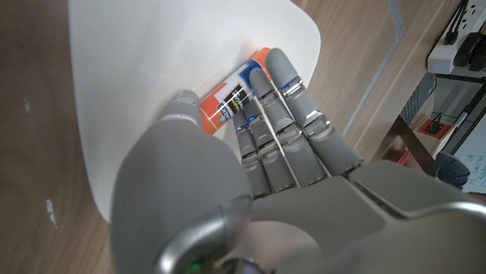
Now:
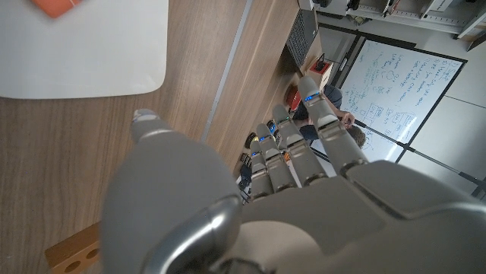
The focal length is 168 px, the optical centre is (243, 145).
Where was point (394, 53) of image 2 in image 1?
out of view
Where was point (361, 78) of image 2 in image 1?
out of view
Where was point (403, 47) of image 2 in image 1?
out of view
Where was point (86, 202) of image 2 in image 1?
out of view
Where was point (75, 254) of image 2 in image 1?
out of view
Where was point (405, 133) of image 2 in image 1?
out of view
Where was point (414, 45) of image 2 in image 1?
out of view
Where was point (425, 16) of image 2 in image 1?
out of view
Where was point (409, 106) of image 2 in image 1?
out of view
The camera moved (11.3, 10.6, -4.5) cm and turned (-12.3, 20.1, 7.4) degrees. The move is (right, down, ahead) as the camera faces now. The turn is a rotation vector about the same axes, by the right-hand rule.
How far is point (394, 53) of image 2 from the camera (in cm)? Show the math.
In image 1: out of view, so can't triangulate
Estimated depth ≈ 162.4 cm
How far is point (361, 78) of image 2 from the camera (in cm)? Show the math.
In image 1: out of view, so can't triangulate
Estimated depth ≈ 176.1 cm
